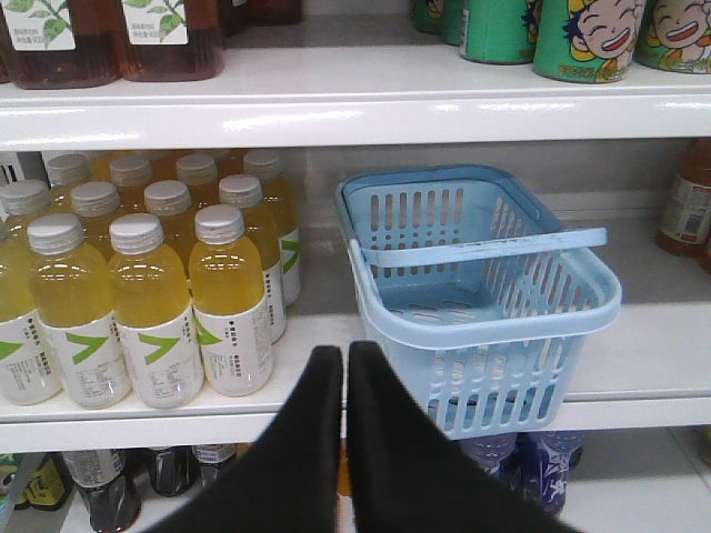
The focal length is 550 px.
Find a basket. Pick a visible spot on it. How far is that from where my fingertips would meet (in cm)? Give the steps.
Where the fingertips would meet: at (342, 382), depth ≈ 12.0 cm
Basket: at (482, 297), depth ≈ 64.9 cm
Ahead = object depth − fingertip depth = 64.9 − 12.0 = 52.9 cm
Right of the fingertips ≈ 16.7 cm
Down from the fingertips ≈ 3.1 cm
Total distance = √(ahead² + right² + down²) = √(52.9² + 16.7² + 3.1²) = 55.6 cm
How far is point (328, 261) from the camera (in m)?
0.733
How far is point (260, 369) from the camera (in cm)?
52.0
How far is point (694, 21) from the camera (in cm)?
38.6
